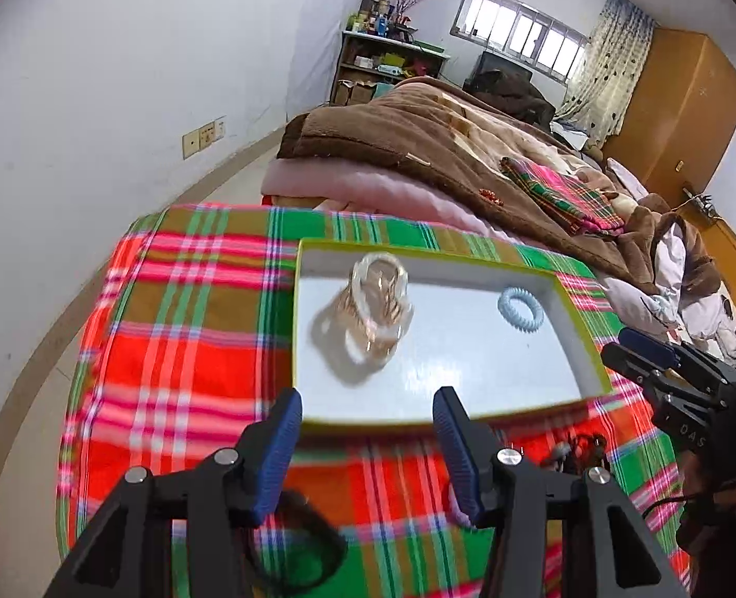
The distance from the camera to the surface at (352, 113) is 20 inches.
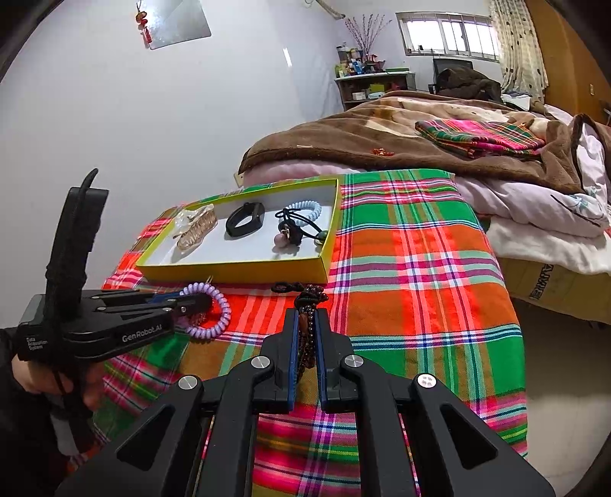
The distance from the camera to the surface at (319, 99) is 66 inches.
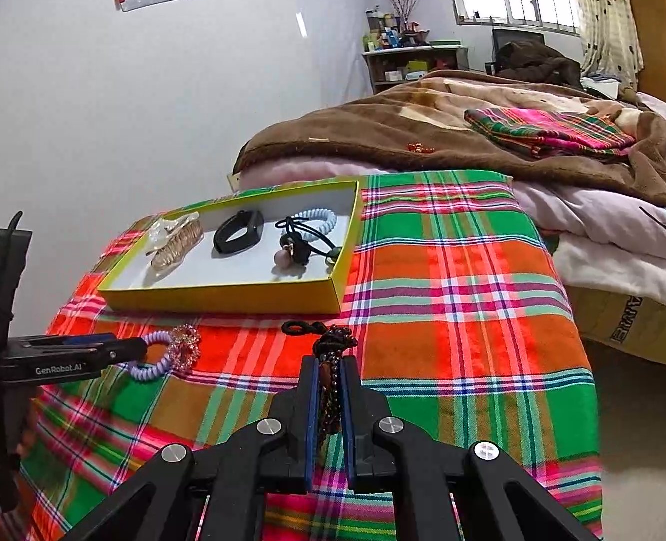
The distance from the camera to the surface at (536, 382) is 5 inches.
